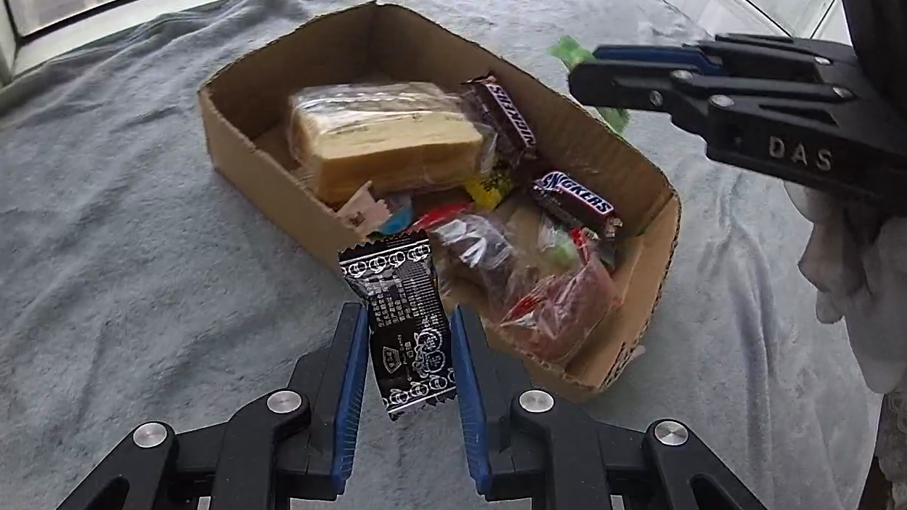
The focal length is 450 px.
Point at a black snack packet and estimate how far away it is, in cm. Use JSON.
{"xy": [391, 274], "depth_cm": 12.8}
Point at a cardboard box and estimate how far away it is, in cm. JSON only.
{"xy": [367, 41], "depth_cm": 32.7}
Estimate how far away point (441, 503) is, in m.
0.173
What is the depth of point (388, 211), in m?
0.220
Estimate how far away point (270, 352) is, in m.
0.200
